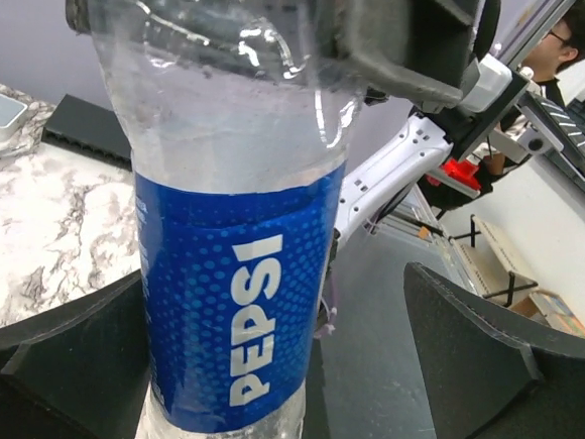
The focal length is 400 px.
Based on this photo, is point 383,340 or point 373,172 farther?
point 383,340

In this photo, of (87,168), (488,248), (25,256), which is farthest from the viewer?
(488,248)

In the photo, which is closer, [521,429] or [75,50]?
[521,429]

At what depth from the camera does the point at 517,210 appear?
251.5 cm

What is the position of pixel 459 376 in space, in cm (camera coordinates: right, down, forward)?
(4.1, 3.9, 9.6)

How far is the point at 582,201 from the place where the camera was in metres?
2.19

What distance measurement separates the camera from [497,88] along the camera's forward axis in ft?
1.38

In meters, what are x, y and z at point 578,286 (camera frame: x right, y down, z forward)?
(1.578, 0.367, 2.108)

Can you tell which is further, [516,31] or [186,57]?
[516,31]

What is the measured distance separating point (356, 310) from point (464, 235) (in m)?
2.37

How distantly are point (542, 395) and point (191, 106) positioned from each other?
7.4 cm

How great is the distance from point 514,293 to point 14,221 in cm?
241.9

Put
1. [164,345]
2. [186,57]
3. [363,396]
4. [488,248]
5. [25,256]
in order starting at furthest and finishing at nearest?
[488,248]
[363,396]
[25,256]
[164,345]
[186,57]

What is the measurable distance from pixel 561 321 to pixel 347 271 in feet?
6.04

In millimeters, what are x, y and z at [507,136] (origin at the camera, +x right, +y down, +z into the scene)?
(397, -152, 711)

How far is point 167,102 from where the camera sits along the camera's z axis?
0.214ft

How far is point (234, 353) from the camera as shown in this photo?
9.8 cm

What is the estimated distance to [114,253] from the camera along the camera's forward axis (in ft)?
1.53

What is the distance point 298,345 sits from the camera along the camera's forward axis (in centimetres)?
11.0

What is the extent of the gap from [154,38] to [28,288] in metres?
0.41

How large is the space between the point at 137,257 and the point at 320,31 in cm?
46.2

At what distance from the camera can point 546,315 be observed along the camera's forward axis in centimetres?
191.7

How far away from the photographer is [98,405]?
9.9 cm
